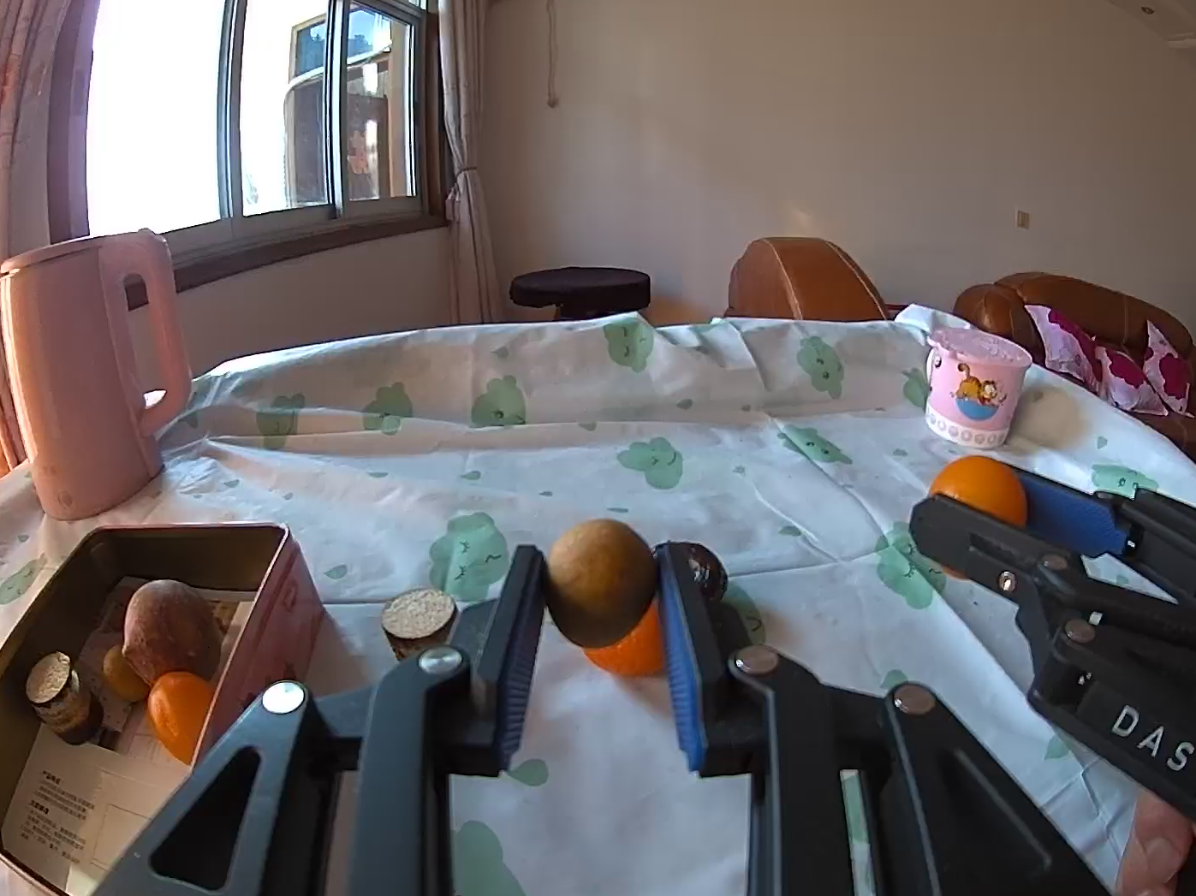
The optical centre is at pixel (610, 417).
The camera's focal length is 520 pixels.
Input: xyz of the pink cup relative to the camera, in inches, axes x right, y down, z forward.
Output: [12.2, -1.9, 13.5]
